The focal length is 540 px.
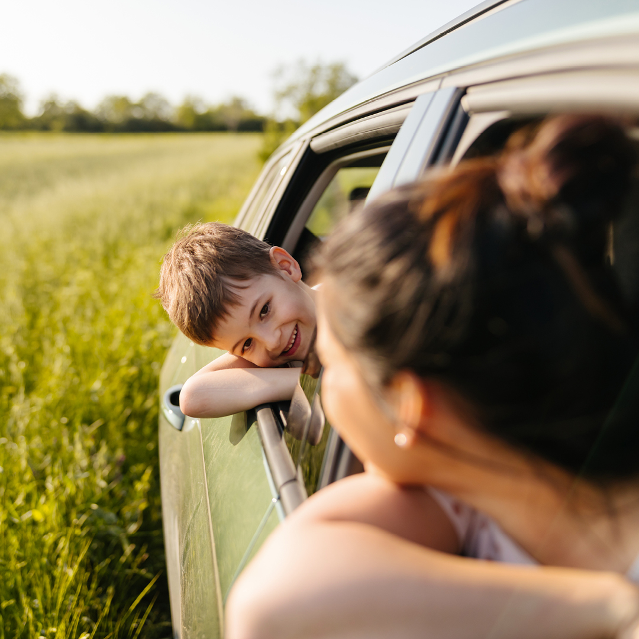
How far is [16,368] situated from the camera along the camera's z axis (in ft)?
12.8

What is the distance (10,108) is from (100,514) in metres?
93.7

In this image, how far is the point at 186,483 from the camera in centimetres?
184

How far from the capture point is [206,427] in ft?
5.92

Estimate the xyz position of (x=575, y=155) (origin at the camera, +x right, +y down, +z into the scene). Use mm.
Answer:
(339, -216, 709)

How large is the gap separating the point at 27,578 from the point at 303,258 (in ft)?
5.90

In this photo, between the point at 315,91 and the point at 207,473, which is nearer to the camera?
the point at 207,473

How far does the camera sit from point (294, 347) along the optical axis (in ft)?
5.85

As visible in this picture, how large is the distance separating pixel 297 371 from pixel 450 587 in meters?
0.99

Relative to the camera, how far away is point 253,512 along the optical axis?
1.21 m

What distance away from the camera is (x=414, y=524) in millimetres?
794

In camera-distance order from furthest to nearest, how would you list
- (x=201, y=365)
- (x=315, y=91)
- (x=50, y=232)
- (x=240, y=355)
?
(x=315, y=91) > (x=50, y=232) > (x=201, y=365) > (x=240, y=355)

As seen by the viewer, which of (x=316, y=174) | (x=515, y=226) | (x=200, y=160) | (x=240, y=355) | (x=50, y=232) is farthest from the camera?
(x=200, y=160)

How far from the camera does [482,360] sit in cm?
67

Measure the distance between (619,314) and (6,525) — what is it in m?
2.59

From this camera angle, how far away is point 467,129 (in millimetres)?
1051

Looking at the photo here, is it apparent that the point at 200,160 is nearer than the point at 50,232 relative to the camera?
No

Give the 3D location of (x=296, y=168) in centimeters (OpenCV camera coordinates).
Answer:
(-11, -69, 246)

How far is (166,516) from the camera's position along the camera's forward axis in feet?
7.01

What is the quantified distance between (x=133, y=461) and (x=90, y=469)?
330 millimetres

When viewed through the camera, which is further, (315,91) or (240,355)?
(315,91)

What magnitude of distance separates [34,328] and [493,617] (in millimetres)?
5310

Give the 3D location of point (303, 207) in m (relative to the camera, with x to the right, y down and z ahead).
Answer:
(-0.08, -0.55, 2.63)
